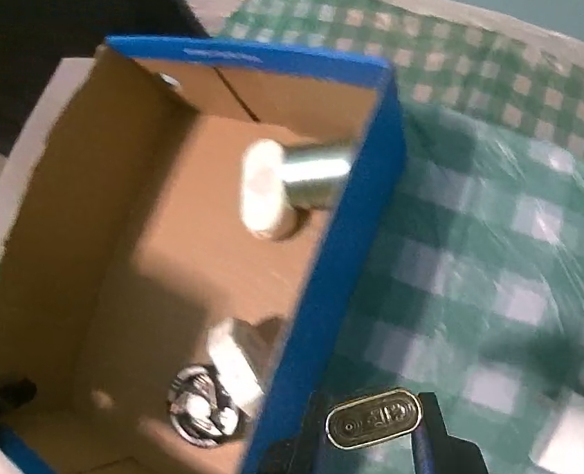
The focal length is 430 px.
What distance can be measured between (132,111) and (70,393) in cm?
24.7

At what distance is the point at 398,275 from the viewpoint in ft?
0.89

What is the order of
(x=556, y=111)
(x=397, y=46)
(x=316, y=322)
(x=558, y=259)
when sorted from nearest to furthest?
(x=316, y=322) → (x=558, y=259) → (x=556, y=111) → (x=397, y=46)

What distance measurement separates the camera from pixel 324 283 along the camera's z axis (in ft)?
0.68

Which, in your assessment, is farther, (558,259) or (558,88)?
(558,88)

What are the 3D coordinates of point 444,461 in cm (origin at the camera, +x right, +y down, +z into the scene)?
(3.1, 4.8, 7.8)

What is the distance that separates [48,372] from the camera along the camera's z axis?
308 millimetres

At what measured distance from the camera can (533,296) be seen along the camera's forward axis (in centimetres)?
24.1

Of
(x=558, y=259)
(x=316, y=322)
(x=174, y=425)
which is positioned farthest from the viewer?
(x=174, y=425)

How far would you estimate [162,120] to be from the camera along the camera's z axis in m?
0.36

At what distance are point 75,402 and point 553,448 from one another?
37.8 centimetres

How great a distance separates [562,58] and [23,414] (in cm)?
86.7

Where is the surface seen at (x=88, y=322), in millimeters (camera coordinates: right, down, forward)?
(-183, 68, 343)

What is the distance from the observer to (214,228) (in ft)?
1.07

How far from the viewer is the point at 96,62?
0.914 feet

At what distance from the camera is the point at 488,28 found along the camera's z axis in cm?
63.9

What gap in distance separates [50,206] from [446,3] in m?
0.70

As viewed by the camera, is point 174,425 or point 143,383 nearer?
point 174,425

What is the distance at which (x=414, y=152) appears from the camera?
293mm

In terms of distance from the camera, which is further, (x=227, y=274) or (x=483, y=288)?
(x=227, y=274)

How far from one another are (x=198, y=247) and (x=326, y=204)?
109 millimetres

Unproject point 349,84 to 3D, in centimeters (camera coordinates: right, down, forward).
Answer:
(2.9, -8.6, 22.6)

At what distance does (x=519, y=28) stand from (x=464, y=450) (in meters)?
0.75
